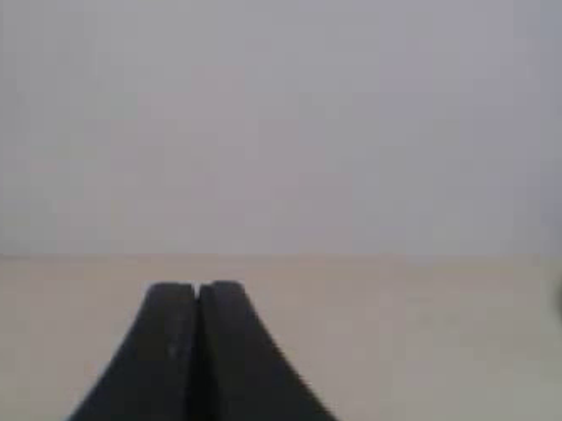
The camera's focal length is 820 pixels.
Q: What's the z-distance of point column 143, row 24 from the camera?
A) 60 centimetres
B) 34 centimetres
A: A
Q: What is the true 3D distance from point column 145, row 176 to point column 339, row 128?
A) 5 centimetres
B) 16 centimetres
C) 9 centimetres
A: B
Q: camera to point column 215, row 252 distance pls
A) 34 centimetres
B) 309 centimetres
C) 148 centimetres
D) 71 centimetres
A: D
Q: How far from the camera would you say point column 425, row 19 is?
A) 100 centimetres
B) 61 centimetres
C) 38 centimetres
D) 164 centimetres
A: B
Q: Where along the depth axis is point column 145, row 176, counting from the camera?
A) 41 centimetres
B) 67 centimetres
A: B
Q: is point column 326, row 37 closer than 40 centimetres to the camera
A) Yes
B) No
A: B
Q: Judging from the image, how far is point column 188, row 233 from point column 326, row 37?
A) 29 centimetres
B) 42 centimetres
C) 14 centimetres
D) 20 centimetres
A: D
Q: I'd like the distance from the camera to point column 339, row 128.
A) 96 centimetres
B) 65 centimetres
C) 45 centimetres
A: B
